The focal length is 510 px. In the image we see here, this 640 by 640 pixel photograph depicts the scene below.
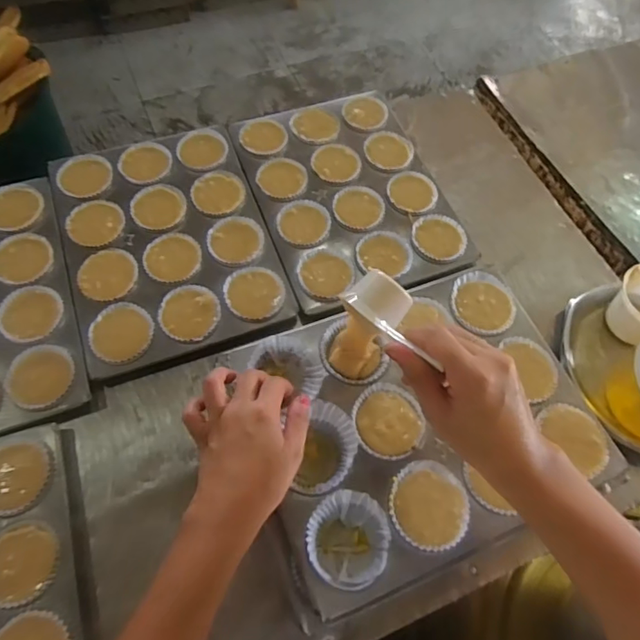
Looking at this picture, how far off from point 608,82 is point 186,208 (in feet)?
2.43

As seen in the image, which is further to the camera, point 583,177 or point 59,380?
point 583,177

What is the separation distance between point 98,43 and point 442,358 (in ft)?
7.32

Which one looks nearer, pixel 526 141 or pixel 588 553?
pixel 588 553

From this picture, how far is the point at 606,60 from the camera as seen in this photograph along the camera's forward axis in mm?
864

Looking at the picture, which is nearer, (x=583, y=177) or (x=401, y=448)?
(x=401, y=448)

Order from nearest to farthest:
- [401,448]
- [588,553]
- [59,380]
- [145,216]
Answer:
[588,553], [401,448], [59,380], [145,216]

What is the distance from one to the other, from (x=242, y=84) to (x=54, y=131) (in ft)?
3.17

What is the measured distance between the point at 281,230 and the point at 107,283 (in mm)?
217

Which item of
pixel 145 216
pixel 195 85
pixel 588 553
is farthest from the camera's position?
pixel 195 85

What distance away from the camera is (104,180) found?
0.65m

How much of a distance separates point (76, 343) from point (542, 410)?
48.7 cm

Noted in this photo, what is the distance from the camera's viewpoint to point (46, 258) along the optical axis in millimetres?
600

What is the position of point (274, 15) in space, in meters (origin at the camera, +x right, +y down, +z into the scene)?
(-0.204, -1.359, 2.198)

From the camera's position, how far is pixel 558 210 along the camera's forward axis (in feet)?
2.37

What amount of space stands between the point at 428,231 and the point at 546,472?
372 millimetres

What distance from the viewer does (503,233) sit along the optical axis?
0.68 m

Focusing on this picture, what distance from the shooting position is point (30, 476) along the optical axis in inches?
19.55

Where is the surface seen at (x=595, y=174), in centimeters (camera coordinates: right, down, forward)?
(40.8, -21.8, 75.8)

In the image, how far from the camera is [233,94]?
1.99 metres

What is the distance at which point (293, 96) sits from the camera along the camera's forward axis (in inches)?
78.50

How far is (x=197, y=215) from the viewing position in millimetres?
640

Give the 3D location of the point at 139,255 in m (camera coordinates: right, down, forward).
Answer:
(-0.219, -0.079, 0.608)
